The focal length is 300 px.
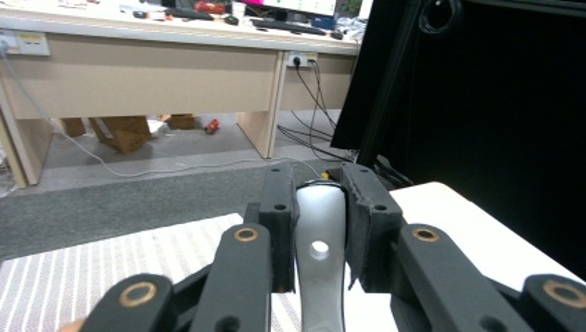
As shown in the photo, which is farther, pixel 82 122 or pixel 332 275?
pixel 82 122

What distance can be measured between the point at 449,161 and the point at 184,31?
131.8 cm

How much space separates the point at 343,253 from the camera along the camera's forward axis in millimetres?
88

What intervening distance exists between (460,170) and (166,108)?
142.1 centimetres

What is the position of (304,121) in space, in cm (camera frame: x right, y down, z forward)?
(10.4, -37.6, 248.5)

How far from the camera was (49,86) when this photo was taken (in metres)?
1.214

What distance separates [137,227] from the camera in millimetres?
1264

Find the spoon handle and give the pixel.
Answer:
[319,242]

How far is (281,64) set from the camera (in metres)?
1.603

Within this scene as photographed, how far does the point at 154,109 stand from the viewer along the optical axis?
4.821ft

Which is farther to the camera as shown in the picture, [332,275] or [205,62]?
[205,62]

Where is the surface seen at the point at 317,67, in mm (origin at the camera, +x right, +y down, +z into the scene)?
(141, -559, 1685)

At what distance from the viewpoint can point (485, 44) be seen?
1.143 m

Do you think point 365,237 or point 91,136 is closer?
point 365,237

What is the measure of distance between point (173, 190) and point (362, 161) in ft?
3.436

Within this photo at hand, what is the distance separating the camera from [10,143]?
1.245 metres

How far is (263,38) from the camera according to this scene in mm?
1472

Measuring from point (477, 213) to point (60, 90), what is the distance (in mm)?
1540
